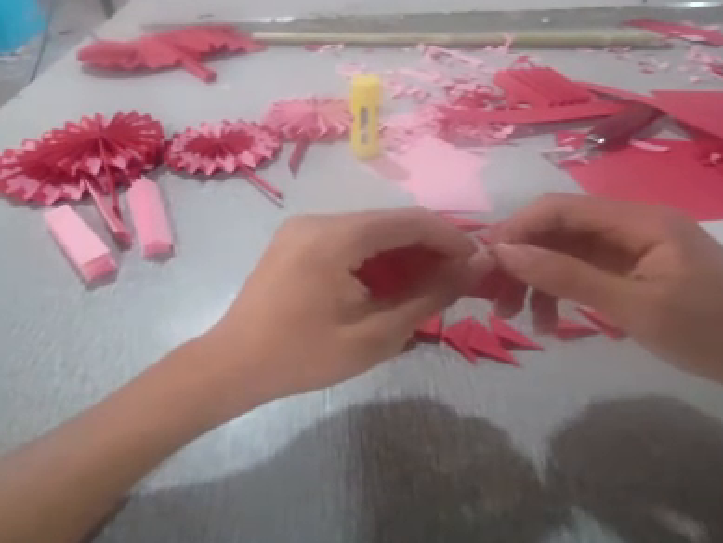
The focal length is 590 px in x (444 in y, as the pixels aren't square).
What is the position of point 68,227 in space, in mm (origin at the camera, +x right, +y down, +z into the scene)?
(-214, -39, 423)

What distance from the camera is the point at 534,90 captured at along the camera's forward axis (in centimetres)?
61.5

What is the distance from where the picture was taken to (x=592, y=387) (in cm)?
36.0

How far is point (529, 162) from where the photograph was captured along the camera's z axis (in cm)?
51.9

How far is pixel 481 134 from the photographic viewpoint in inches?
21.42

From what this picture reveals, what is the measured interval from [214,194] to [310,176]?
0.084 m

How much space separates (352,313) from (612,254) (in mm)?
125

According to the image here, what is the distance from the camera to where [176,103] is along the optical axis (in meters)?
0.600

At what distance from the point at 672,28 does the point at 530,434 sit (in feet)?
2.587

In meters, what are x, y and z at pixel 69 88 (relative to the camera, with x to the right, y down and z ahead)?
(-0.350, -0.280, 0.634)

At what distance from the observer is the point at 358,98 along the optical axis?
0.460 meters

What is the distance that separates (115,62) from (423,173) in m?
0.471

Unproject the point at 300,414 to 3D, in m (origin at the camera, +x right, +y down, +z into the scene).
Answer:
(-0.033, 0.092, 0.342)

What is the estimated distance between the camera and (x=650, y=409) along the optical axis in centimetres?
35.1

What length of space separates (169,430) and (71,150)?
357 mm

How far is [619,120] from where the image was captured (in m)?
0.568

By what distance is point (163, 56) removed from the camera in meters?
0.690
